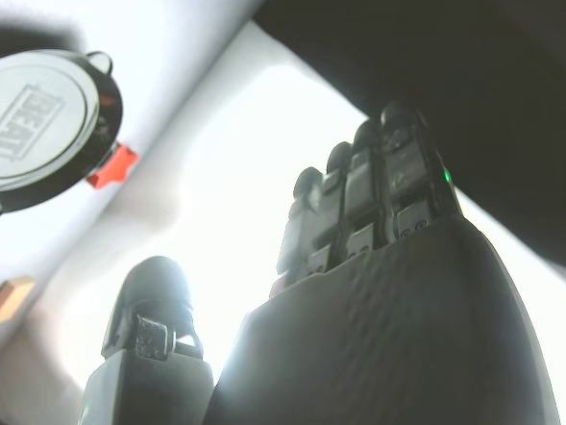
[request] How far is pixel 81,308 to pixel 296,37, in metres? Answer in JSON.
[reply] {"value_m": 0.490}
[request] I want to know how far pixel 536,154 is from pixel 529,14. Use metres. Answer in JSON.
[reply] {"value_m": 0.187}
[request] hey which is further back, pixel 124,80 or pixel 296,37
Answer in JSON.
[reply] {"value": "pixel 296,37"}
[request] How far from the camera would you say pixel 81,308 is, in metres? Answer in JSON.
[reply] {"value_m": 0.466}
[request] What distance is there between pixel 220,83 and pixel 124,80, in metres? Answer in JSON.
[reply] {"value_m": 0.147}
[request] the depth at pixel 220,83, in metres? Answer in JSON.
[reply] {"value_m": 0.453}
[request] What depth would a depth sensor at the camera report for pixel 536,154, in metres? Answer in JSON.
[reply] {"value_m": 0.423}
